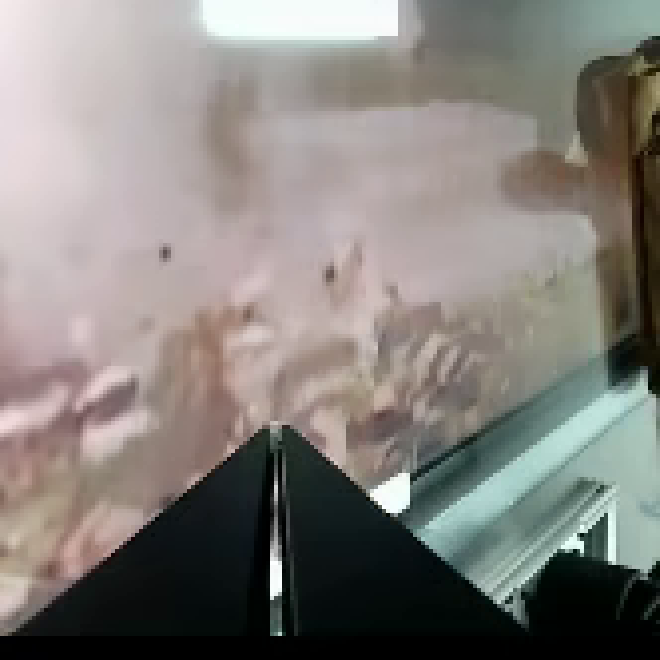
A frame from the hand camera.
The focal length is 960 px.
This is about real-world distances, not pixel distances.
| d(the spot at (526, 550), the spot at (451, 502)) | 154 millimetres |
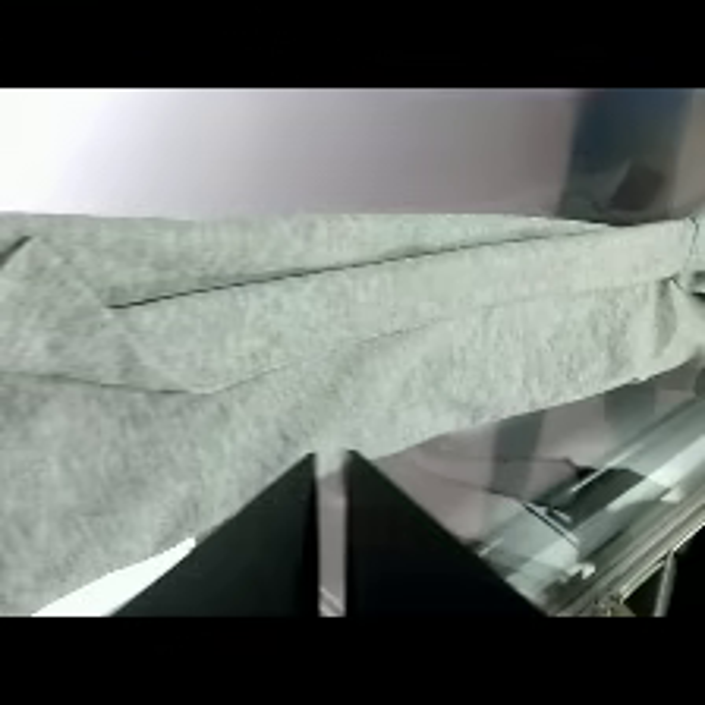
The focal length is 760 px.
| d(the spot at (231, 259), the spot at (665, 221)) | 313 millimetres |
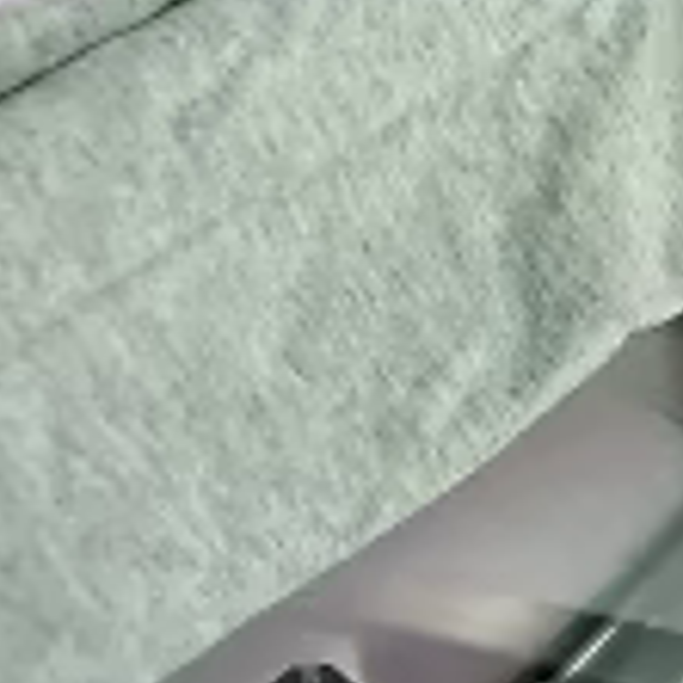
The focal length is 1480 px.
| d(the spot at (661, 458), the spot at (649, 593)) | 47 millimetres |
